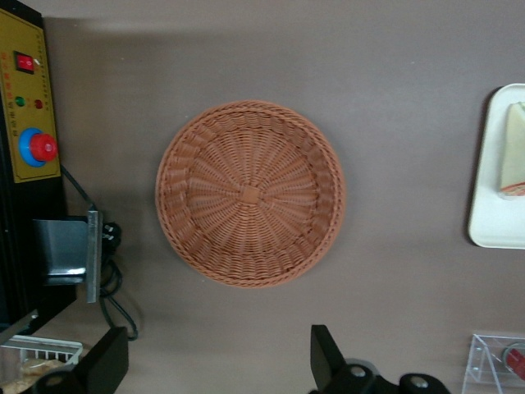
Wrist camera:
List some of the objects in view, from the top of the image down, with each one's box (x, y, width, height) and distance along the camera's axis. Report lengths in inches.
1. black yellow control box: [0, 0, 75, 332]; 18.5 in
2. white rectangular tray: [469, 84, 56, 165]; 21.0 in
3. round wicker basket: [156, 101, 189, 186]; 20.8 in
4. clear acrylic box: [462, 334, 63, 60]; 23.0 in
5. white plastic basket: [0, 335, 83, 48]; 24.2 in

